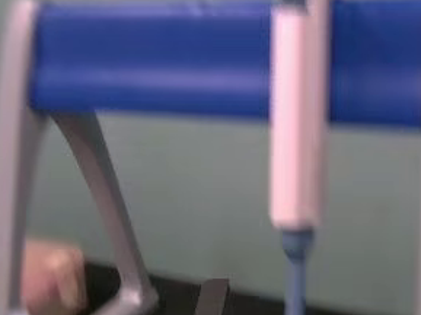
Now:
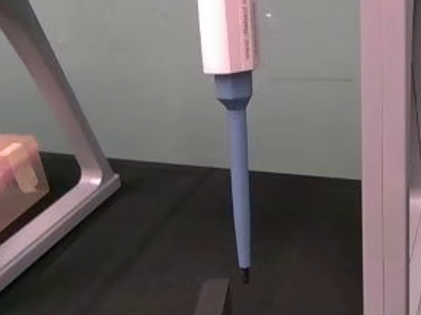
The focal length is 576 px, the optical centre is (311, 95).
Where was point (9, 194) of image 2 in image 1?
[51, 308]
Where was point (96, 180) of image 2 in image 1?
[137, 299]
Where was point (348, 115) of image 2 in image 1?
[384, 245]
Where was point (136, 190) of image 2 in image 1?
[173, 312]
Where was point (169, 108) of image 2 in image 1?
[205, 221]
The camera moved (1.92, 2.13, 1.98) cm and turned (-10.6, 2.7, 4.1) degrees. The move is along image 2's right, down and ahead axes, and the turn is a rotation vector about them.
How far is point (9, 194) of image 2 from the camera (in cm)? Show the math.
Same point in image 1: (51, 308)
Lens distortion: small
With the camera's turn undone = (51, 308) rotated by (10.6, -2.7, -4.1) degrees = (44, 215)
Shift in x = 44 − 9 = 35 px
Pixels from centre = 44 − 311 = -267 px
Depth = (focal length × move right − pixels from centre × move ahead) ÷ shift = (576 × 1.92 − (-267) × 1.98) ÷ 35 = (1105.92 − (-528.66)) ÷ 35 = 1634.58 ÷ 35 = 46.7 cm
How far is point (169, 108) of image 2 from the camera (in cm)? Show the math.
Same point in image 1: (205, 221)
Lens distortion: small
With the camera's turn undone = (205, 221) rotated by (10.6, -2.7, -4.1) degrees = (185, 121)
Shift in x = 185 − 169 = 16 px
Pixels from centre = 185 − 311 = -126 px
Depth = (focal length × move right − pixels from centre × move ahead) ÷ shift = (576 × 1.92 − (-126) × 1.98) ÷ 16 = (1105.92 − (-249.48)) ÷ 16 = 1355.4 ÷ 16 = 84.7 cm
